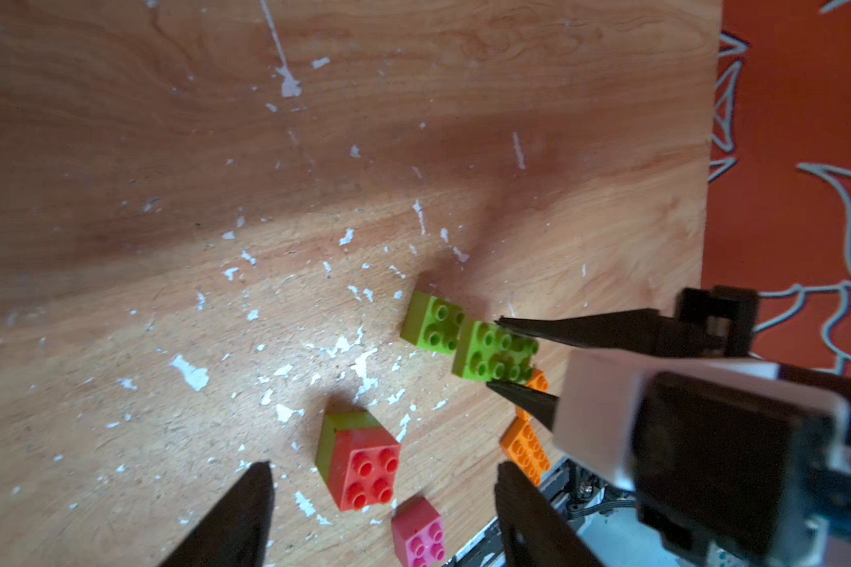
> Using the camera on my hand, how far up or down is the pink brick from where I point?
16.0 cm down
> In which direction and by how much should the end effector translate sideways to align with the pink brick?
2.6 cm right
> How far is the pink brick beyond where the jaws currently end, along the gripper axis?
about 7.9 cm
